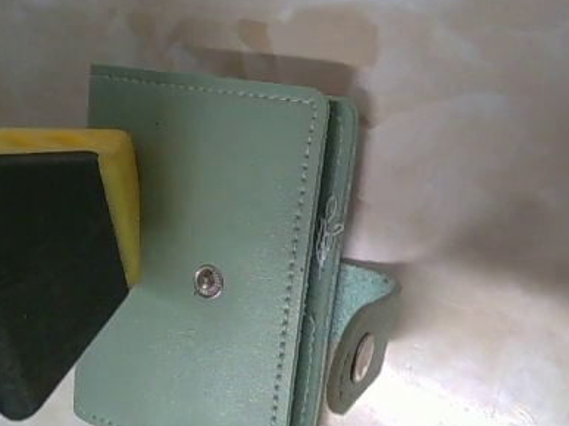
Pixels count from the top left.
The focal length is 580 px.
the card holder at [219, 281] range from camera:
15.2 cm.
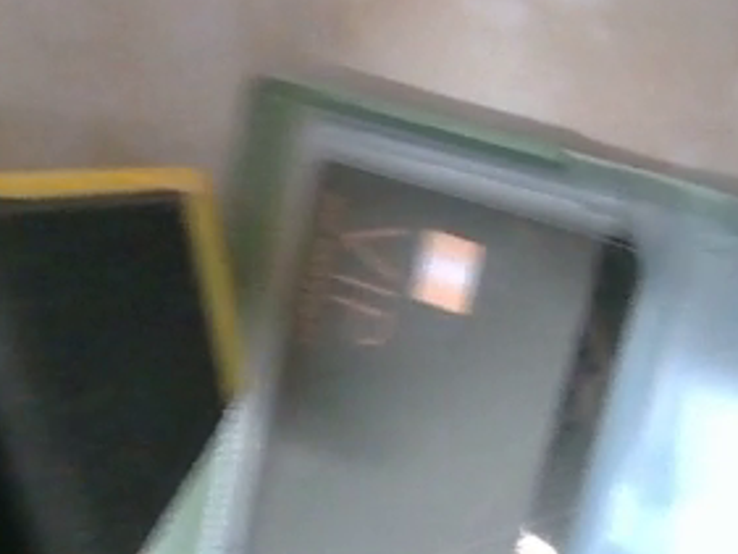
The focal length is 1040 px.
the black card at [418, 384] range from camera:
17.0 cm.
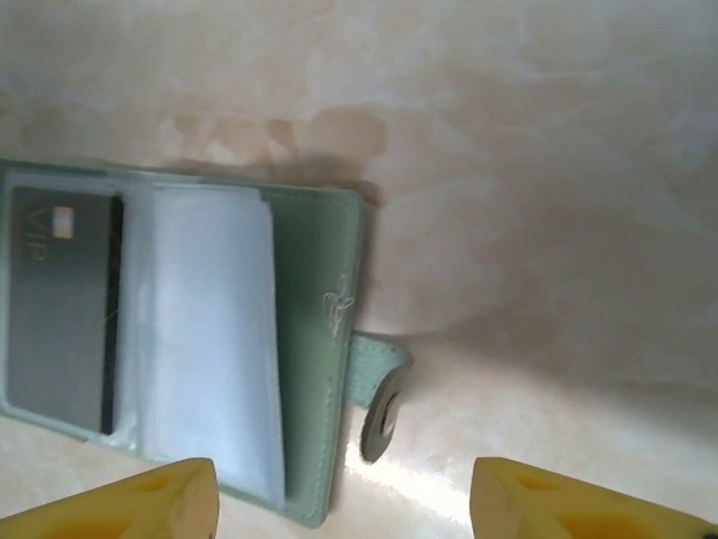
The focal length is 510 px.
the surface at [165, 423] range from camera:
17.1 cm.
